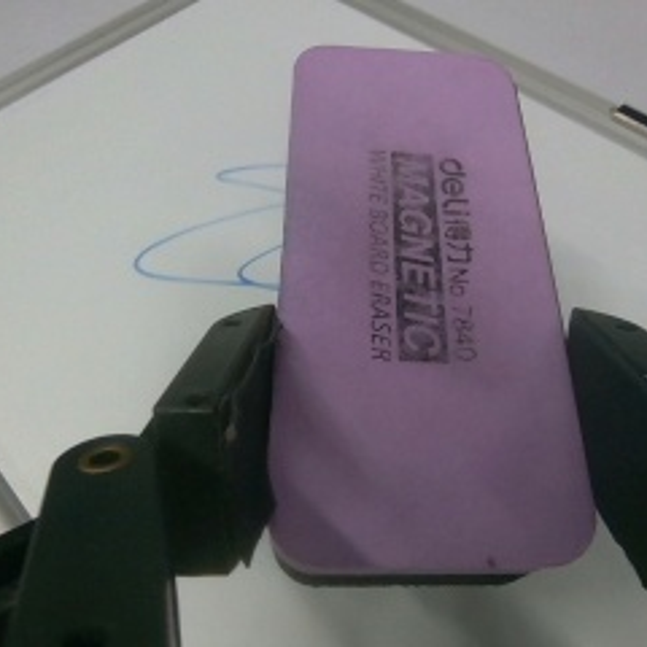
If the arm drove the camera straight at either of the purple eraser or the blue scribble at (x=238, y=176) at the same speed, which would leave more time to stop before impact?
the blue scribble
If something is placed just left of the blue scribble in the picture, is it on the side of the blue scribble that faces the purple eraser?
no
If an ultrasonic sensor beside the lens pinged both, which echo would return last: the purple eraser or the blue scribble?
the blue scribble
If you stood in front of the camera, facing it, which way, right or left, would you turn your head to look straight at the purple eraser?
left
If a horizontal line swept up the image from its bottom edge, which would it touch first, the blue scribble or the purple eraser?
the purple eraser
